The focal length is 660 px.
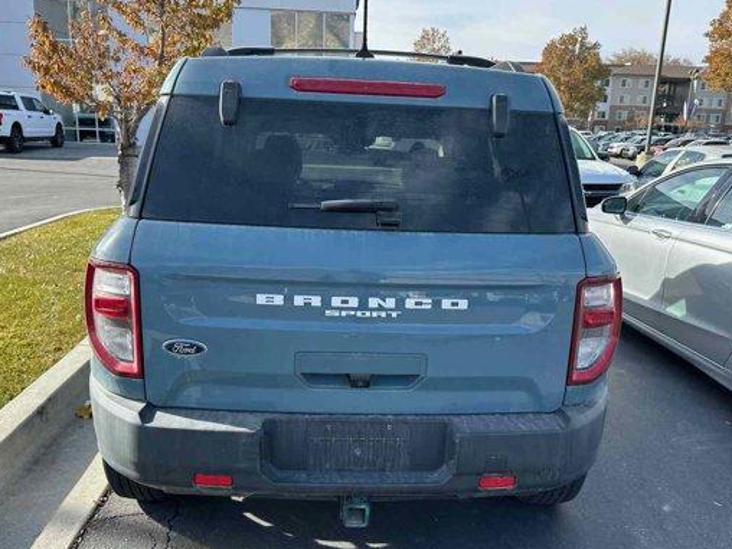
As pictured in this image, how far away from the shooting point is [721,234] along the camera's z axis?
4.52 m

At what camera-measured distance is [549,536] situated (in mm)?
3020

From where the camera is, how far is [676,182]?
17.6 feet

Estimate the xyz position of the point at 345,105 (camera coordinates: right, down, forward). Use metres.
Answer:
(-0.08, -0.63, 2.46)

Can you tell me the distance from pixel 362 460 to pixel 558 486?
77 centimetres

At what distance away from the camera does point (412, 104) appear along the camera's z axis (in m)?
2.48

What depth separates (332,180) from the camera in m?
2.41

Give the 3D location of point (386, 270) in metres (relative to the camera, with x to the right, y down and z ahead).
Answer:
(0.07, -0.01, 2.26)

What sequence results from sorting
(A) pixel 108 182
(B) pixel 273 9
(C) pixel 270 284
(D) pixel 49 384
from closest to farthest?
1. (C) pixel 270 284
2. (D) pixel 49 384
3. (A) pixel 108 182
4. (B) pixel 273 9

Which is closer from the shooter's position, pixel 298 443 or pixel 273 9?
pixel 298 443

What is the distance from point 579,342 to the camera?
2440 mm

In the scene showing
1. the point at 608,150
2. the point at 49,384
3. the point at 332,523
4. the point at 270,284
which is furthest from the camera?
the point at 608,150

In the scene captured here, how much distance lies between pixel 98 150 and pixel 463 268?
28.6 metres

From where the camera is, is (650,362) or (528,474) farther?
(650,362)

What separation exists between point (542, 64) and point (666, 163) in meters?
42.5

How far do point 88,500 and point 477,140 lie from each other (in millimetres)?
2509

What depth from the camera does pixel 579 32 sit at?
48.7 m

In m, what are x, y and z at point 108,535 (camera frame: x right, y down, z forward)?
(-1.16, 1.18, 2.95)

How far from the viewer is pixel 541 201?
2.47 m

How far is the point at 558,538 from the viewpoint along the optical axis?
118 inches

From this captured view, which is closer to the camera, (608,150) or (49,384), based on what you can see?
(49,384)

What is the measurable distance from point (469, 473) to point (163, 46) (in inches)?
327

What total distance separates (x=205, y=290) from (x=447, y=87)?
1.17 m
